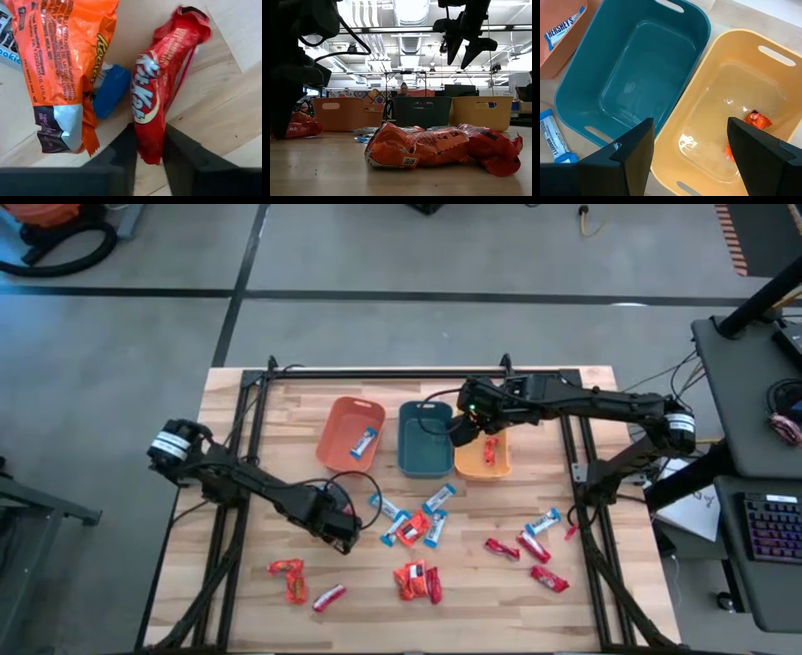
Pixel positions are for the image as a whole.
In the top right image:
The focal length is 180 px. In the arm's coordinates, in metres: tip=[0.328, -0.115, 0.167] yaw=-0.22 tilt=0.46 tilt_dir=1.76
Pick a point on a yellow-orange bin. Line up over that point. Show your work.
Yellow-orange bin: pixel (778, 86)
Spot straight below the gripper: (707, 116)
Error right in the picture ≈ 0.103 m
Error up in the picture ≈ 0.044 m
Picture right, in the arm's axes = (cos(yaw), sin(yaw)) = (cos(-0.22), sin(-0.22)) = (0.976, -0.218)
Picture up, in the arm's axes = (-sin(yaw), cos(yaw)) = (0.218, 0.976)
Move = error right · picture right + error up · picture up = 0.103 · (0.976, -0.218) + 0.044 · (0.218, 0.976) = (0.110, 0.020) m
Goal = tip + move = (0.328, -0.115) + (0.110, 0.020) = (0.438, -0.095) m
Length of the move = √(0.110² + 0.020²) = 0.112 m
Already lined up (within 0.02 m)? 0.112 ≥ 0.02, so no
